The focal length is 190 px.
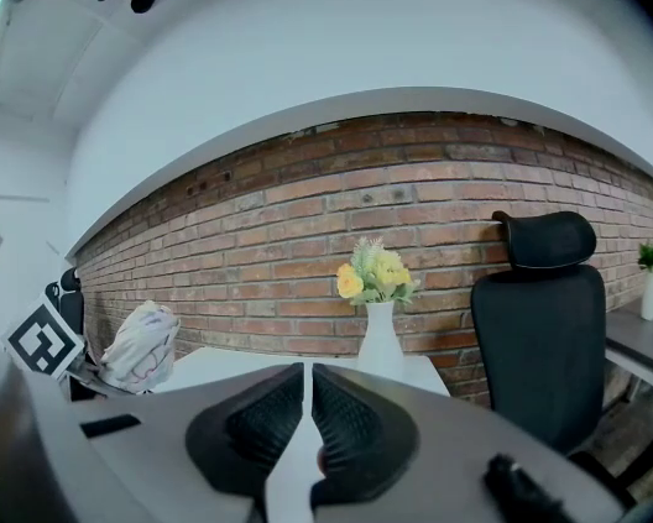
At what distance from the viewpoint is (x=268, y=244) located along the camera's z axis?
562 millimetres

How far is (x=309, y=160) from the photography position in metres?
0.530

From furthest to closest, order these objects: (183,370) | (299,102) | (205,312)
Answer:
1. (205,312)
2. (183,370)
3. (299,102)

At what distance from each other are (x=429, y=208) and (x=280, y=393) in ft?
1.788

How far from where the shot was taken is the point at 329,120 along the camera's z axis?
0.466 m

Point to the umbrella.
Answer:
[140,343]

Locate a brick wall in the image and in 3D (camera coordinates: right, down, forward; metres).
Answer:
(280, 252), at (-0.139, -0.027, 0.554)

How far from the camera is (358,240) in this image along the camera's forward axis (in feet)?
1.684

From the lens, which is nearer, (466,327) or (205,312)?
(466,327)

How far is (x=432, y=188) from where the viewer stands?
475 millimetres

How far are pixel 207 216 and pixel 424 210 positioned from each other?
71.4cm

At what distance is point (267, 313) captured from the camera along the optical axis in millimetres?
566

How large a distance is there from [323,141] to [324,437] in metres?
0.639

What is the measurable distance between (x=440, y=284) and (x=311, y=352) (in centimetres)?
42.8

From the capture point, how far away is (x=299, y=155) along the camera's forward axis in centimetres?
53.5

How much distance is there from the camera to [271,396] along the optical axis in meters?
0.070

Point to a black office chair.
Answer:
(541, 328)

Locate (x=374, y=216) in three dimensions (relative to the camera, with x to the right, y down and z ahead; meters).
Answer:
(0.130, -0.121, 0.504)

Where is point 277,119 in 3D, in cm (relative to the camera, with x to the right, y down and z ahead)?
(-12.1, -38.4, 42.9)
